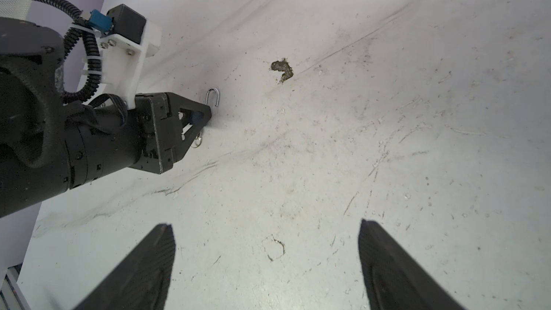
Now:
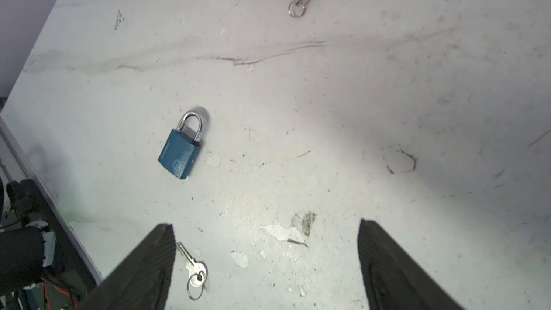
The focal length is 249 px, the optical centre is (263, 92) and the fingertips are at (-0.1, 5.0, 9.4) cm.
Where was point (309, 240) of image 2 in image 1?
out of view
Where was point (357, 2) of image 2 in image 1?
[230, 126]
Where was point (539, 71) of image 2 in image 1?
[337, 153]
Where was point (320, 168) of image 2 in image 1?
[228, 269]
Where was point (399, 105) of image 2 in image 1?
[266, 201]
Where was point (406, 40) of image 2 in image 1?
[261, 148]
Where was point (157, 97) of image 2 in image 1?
[120, 236]
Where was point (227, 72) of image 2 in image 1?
[162, 202]
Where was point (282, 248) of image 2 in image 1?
out of view
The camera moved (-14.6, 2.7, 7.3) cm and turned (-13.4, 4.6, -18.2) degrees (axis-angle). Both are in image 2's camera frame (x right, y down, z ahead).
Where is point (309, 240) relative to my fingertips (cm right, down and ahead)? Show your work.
Same point in image 1: out of view, so can't triangulate
Depth by eye ≈ 20.1 cm
Right of the camera ≈ 3.7 cm
Down from the camera ≈ 11.2 cm
Offset = (right, down, depth) − fingertips = (3.7, 11.2, 20.1) − (-0.1, 5.0, 9.4) = (3.8, 6.2, 10.7) cm
Would the fingertips close on that exact spot? no
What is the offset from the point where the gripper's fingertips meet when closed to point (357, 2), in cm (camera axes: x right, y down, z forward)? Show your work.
Same point in image 1: (230, 126)
Lens distortion: small
Corrected for the turn = (230, 126) rotated by (13.4, -4.6, 18.2) degrees = (210, 53)
Shift in x = 210 − 357 = -147 px
Pixels from centre = 210 − 263 = -53 px
Depth = (focal length × move right − pixels from centre × move ahead) / shift = (249 × (-14.6) − (-53) × 7.3) / (-147) = (-3635.4 − (-386.9)) / (-147) = -3248.5 / (-147) = 22.1 cm
Right of the camera ≈ 8.4 cm
Down from the camera ≈ -7.5 cm
Offset = (right, down, depth) − fingertips = (8.4, -7.5, 22.1) − (-0.1, 5.0, 9.4) = (8.5, -12.5, 12.7) cm
Would the fingertips close on that exact spot? no
